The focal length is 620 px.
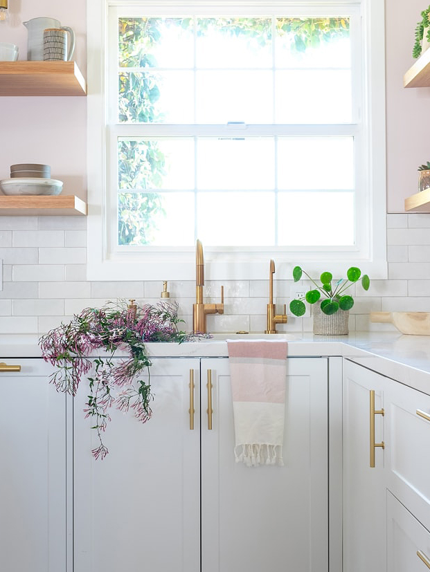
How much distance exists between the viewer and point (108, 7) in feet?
9.58

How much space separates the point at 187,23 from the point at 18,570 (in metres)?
2.47

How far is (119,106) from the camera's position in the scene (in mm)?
2958

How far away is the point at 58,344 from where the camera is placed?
85.1 inches

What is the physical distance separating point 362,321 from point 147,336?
110 cm

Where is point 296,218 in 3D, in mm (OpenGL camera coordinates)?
(390, 324, -2977)

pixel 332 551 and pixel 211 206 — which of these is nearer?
pixel 332 551

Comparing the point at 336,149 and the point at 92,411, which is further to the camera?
the point at 336,149

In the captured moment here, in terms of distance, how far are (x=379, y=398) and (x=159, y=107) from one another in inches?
71.5

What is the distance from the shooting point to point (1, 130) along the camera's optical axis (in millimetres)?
2831

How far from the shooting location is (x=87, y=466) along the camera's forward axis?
2.20 meters

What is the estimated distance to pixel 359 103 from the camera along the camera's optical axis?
9.70 ft

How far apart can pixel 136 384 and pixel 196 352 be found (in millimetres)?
243

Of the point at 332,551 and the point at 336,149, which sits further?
the point at 336,149

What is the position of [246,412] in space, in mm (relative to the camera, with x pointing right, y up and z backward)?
(110, -448, -2193)

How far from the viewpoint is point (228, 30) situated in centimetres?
298

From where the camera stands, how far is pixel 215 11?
2.96 meters

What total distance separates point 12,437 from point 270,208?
1.56 m

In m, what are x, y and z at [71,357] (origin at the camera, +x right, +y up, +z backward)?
(-0.50, -0.25, -2.16)

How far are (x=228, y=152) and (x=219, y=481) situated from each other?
1538mm

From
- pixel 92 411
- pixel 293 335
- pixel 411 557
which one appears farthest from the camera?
pixel 293 335

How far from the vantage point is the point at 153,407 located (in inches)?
86.9

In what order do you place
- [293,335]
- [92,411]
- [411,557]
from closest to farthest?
[411,557], [92,411], [293,335]
